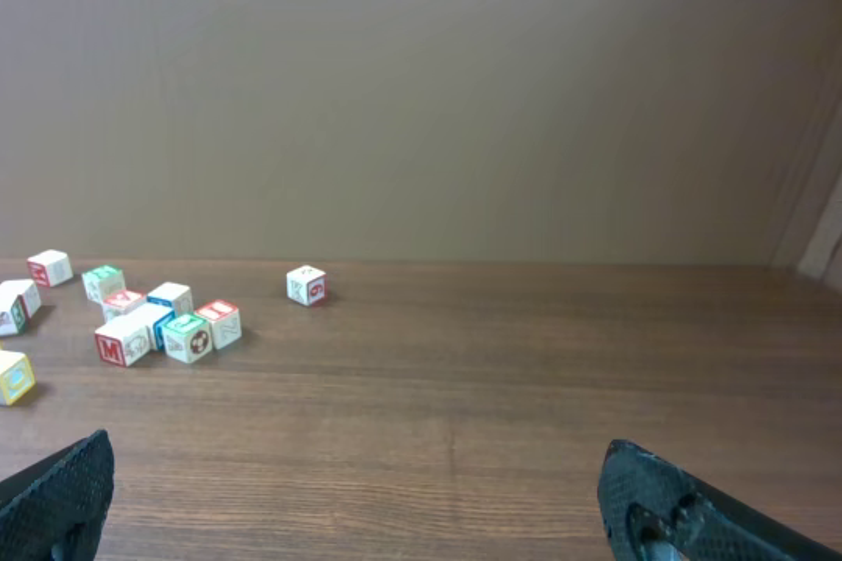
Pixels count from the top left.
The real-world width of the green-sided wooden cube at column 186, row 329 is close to 3.6 centimetres.
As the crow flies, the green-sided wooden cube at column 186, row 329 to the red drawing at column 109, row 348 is 6.7 centimetres.
